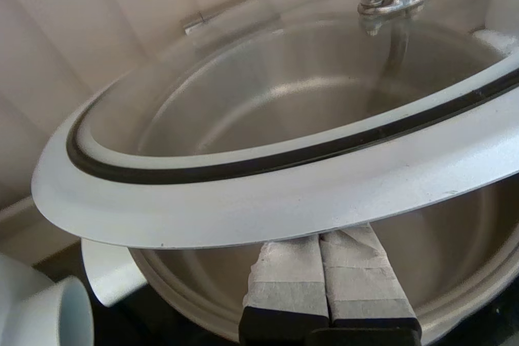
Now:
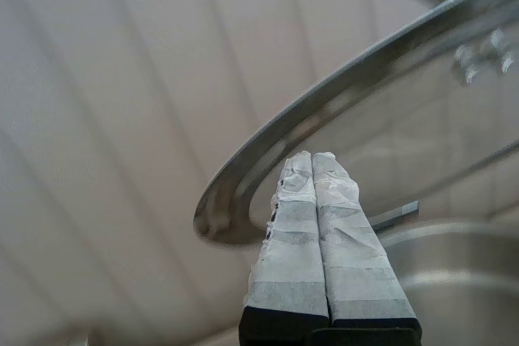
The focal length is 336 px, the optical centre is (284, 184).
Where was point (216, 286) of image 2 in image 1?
[49, 126]
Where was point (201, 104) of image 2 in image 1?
out of view
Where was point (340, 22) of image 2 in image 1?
out of view
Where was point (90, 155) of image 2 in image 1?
out of view
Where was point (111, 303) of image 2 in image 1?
out of view
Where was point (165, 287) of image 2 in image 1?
out of view
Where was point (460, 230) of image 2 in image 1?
[310, 31]
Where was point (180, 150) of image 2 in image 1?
out of view
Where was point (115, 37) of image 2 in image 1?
out of view
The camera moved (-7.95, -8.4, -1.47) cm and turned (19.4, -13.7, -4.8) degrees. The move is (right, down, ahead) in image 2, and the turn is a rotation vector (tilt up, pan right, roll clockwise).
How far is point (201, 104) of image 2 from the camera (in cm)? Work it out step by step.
In image 1: out of view, so can't triangulate
Depth ≈ 33.5 cm
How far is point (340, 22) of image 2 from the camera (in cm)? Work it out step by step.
In image 1: out of view, so can't triangulate
Depth ≈ 32.9 cm
